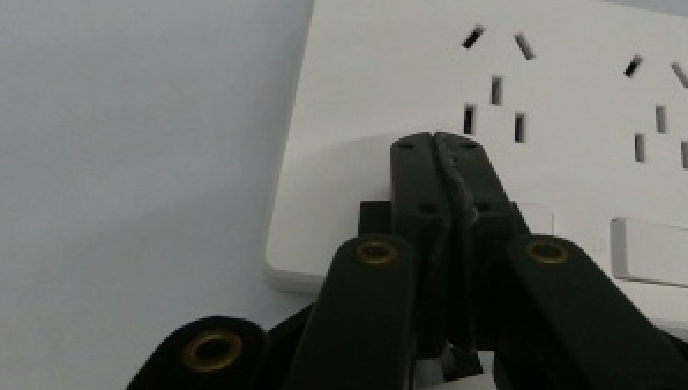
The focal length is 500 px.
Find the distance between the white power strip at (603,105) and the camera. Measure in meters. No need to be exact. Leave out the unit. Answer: 0.12
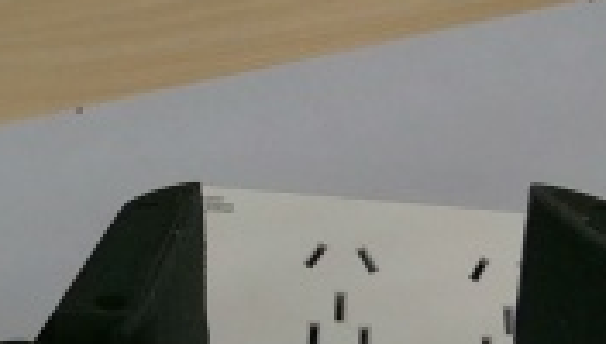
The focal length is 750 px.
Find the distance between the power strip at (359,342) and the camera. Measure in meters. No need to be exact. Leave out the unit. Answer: 0.18
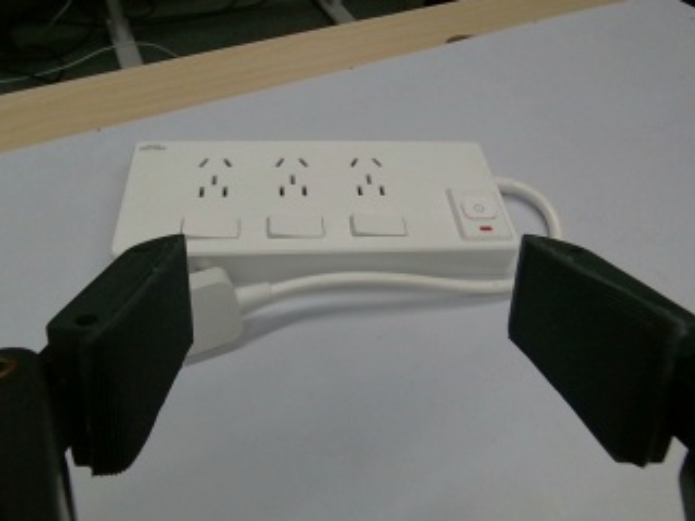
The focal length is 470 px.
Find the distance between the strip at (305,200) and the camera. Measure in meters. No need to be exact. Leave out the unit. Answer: 0.26
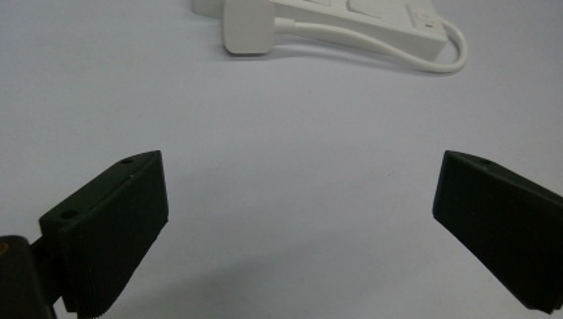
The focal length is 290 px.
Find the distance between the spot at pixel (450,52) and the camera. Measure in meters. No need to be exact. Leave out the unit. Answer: 0.27
